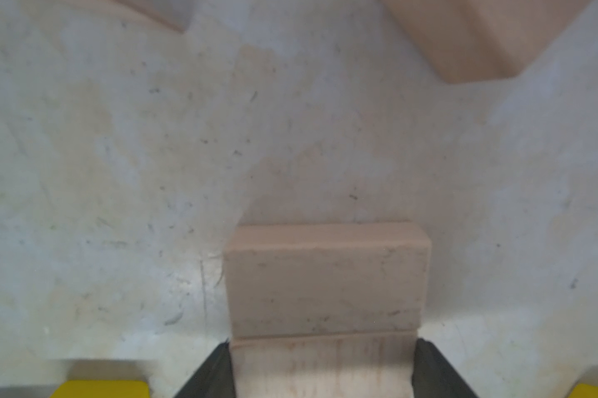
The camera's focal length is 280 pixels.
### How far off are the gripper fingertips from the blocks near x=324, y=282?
0.026 meters

